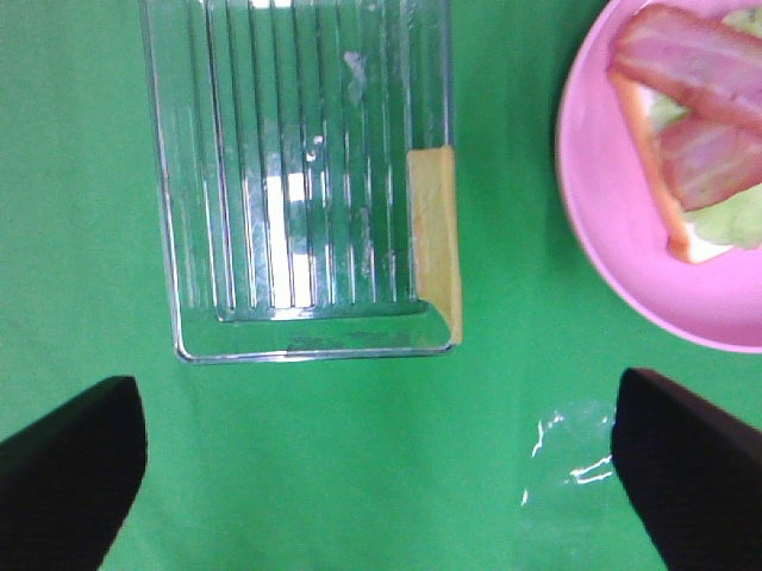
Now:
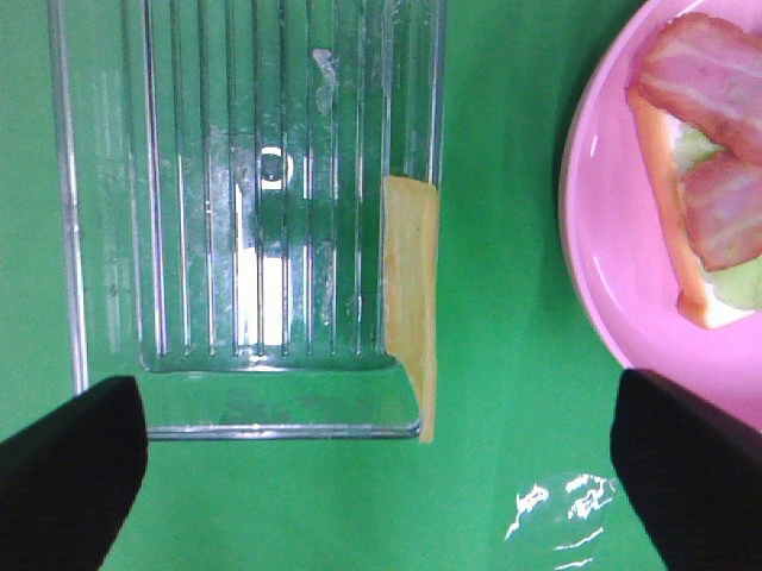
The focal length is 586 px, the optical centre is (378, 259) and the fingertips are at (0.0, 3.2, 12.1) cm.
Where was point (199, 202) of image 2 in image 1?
[257, 181]
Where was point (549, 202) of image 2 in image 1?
[548, 167]
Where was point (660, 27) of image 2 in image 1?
[628, 18]
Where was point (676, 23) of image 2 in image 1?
[642, 13]
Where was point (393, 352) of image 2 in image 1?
[425, 297]
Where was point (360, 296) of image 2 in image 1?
[393, 253]
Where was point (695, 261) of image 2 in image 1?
[675, 204]
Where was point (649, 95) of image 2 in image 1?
[624, 71]
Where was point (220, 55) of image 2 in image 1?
[269, 62]
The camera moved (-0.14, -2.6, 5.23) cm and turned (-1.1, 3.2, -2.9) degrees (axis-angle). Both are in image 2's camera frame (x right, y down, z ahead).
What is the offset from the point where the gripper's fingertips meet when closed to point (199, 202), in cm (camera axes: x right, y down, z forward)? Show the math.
In image 1: (257, 181)
Lens distortion: small
Corrected for the turn = (257, 181) rotated by (1.1, -3.2, 2.9) degrees = (227, 161)
Disparity in y = 161 - 202 = -41 px
Pixels from centre = 161 - 259 = -98 px
Depth = (focal length * move down - pixels from centre * move ahead) / disparity = (586 * (-2.6) - (-98) * 5.23) / (-41) = (-1523.6 - (-512.54)) / (-41) = -1011.06 / (-41) = 24.7 cm
Right of the camera = (x - centre x) * depth / focal length = (199 - 378) * 24.7 / 586 = -7.5 cm
Down from the camera = (y - centre y) * depth / focal length = (202 - 259) * 24.7 / 586 = -2.4 cm
From the fingertips = (right, down, depth) - fingertips = (-7.5, -2.4, 24.7) - (0.0, 3.2, 12.1) = (-7.5, -5.6, 12.6) cm
Between the fingers? no
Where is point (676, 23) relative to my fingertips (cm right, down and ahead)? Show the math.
In image 1: (642, 13)
Lens distortion: small
Corrected for the turn = (642, 13) rotated by (1.1, -3.2, 2.9) degrees = (618, 18)
Disparity in x = 618 - 676 = -58 px
Pixels from centre = 618 - 378 = 240 px
Depth = (focal length * move right - pixels from centre * move ahead) / disparity = (586 * (-0.14) - 240 * 5.23) / (-58) = (-82.04 - 1255.2) / (-58) = -1337.24 / (-58) = 23.1 cm
Right of the camera: about 11.6 cm
Down from the camera: about -9.2 cm
From the fingertips = (right, down, depth) - fingertips = (11.6, -9.2, 23.1) - (0.0, 3.2, 12.1) = (11.6, -12.4, 11.0) cm
Between the fingers? no
